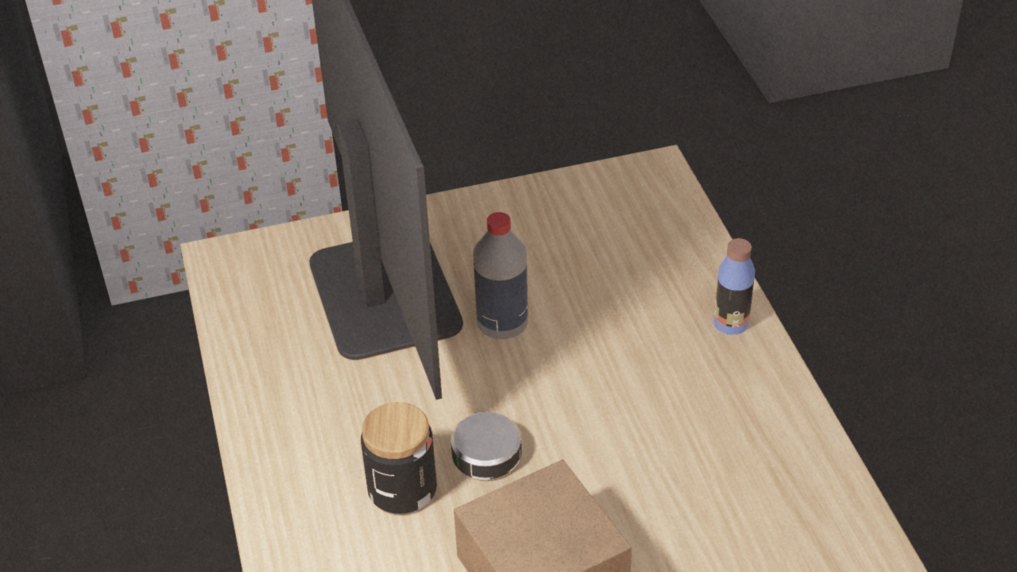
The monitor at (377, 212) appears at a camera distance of 1.93 m.
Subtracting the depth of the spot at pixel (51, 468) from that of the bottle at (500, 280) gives -0.74 m.
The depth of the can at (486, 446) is 1.84 m.
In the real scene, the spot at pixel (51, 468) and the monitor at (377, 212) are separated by 1.07 m, point to point.
